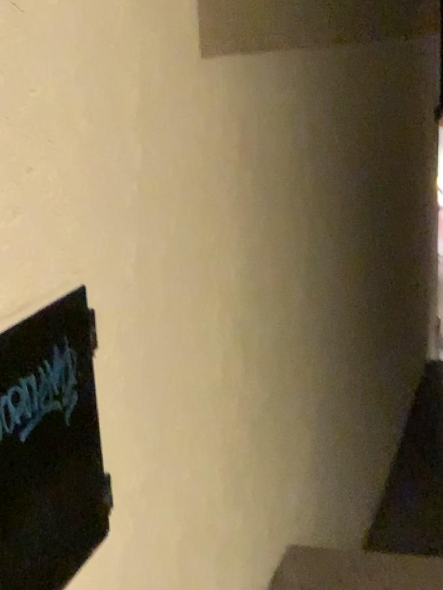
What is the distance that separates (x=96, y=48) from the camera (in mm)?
2038

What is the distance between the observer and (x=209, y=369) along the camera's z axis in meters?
2.81

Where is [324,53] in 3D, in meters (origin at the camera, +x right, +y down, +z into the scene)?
(0.43, -0.99, 4.47)

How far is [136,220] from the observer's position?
2.25 metres

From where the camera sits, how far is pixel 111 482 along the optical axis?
2122 millimetres

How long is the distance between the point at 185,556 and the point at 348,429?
234 centimetres

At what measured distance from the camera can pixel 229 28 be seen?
303 cm

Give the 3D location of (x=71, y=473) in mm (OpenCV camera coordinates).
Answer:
(-276, 328, 1942)

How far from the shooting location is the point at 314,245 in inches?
170

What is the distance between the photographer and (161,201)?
2.40m

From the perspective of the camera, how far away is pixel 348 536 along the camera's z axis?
4734mm

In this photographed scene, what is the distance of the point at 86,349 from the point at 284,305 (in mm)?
1883

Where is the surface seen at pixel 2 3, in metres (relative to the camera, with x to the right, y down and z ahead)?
(-0.33, -0.43, 1.67)

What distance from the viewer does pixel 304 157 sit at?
13.6ft
